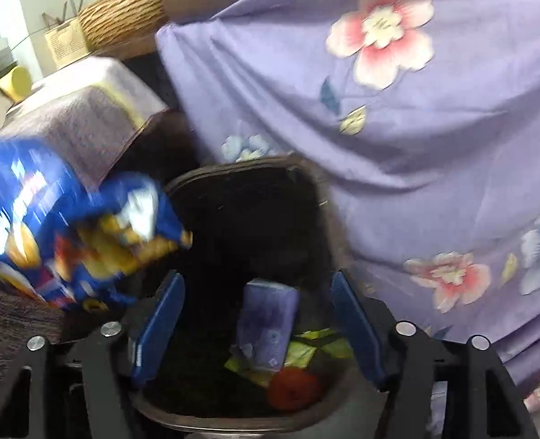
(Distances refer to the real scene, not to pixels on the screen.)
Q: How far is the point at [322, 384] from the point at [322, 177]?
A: 32.2 cm.
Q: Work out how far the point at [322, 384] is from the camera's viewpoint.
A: 38.3 cm.
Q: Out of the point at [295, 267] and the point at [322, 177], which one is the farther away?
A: The point at [295, 267].
